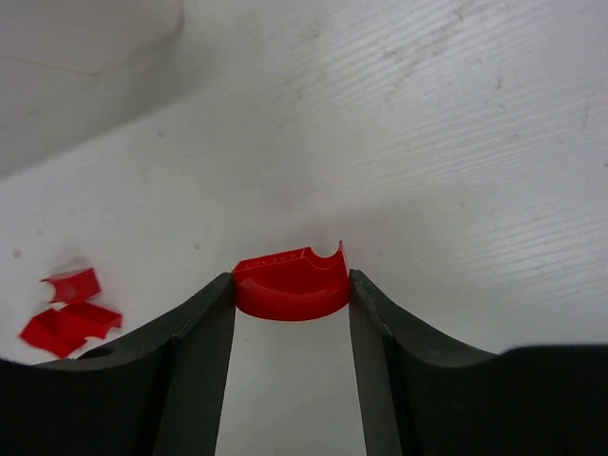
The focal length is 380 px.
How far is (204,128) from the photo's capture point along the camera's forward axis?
0.632 feet

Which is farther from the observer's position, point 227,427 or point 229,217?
point 227,427

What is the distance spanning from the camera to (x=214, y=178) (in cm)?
19.8

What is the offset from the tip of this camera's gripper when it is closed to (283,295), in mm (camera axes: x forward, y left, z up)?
(4, 4, -7)

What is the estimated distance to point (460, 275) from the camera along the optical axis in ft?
0.612

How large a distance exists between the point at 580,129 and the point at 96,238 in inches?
10.06

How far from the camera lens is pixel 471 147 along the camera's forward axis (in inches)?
6.78

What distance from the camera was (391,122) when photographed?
0.176 m

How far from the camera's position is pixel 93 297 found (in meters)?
0.229

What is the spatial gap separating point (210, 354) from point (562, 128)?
0.172 meters

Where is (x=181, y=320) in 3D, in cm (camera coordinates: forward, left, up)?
(9.5, 3.2, -2.3)

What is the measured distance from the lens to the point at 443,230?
183mm

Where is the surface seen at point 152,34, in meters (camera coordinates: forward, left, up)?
(0.181, 0.075, 0.095)

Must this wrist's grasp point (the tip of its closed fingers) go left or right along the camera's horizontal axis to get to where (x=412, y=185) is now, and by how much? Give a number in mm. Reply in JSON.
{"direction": "right", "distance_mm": 57}

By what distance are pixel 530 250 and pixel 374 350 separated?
0.129 m

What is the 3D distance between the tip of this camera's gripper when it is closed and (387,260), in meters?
0.063

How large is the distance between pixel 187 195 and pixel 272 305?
8.7 cm

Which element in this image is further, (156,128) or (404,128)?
(156,128)

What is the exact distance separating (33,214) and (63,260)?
3.2 cm

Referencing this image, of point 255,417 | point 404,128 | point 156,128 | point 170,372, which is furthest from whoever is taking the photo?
point 255,417

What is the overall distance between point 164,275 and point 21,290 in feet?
0.343

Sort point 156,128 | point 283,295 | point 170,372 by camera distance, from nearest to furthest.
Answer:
point 170,372 → point 283,295 → point 156,128

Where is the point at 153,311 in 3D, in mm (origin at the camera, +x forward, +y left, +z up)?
(224, 91, -48)

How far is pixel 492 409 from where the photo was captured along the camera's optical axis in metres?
0.040

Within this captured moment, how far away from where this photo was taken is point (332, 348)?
0.208 meters

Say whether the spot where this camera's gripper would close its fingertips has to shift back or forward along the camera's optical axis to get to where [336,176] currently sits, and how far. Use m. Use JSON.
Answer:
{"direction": "forward", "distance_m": 0.037}

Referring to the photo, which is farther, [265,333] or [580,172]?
[265,333]
